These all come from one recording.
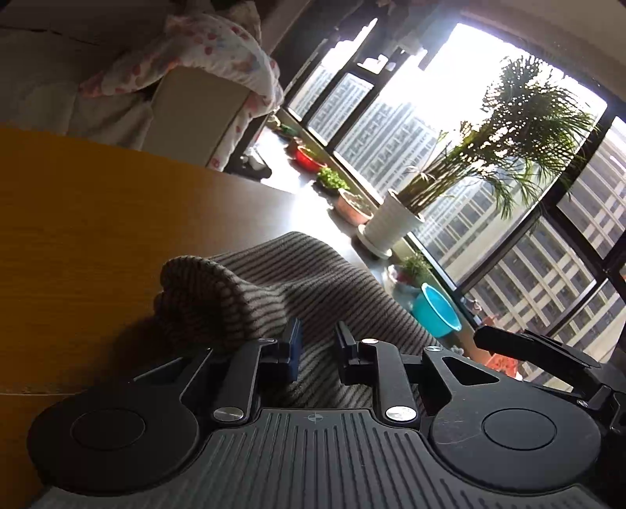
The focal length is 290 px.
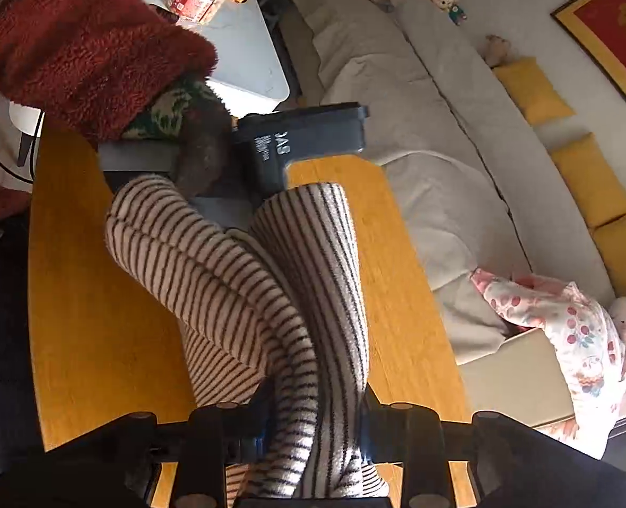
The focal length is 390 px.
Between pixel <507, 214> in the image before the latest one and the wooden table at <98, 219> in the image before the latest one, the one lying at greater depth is pixel <507, 214> in the image before the latest one.
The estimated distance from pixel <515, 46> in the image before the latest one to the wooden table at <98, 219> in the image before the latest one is 8.8 ft.
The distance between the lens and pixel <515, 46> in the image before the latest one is 4.6 ft.
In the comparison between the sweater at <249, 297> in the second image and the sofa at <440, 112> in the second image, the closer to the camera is the sweater.
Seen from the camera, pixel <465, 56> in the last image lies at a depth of 5.8 ft.
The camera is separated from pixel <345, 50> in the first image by 9.4 ft.
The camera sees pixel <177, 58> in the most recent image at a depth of 0.8 ft.
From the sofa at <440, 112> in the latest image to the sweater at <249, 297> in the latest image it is 5.2 ft.
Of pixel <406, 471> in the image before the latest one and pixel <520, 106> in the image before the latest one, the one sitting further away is pixel <520, 106> in the image before the latest one.
